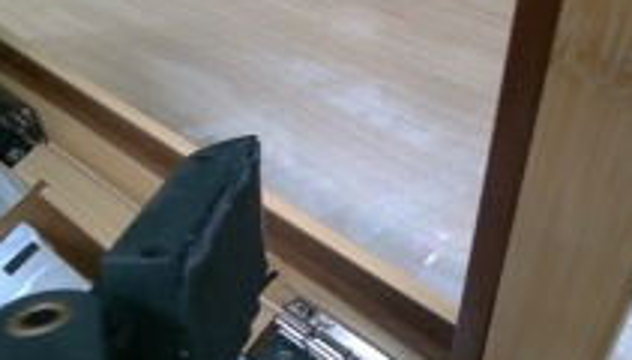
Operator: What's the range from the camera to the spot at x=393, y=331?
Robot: 13.0 cm
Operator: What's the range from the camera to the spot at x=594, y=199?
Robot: 7.6 cm
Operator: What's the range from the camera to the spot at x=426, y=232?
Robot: 23.6 cm
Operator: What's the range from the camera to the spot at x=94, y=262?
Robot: 20.0 cm
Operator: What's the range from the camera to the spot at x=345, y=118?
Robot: 27.5 cm
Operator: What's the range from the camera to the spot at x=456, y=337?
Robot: 11.6 cm
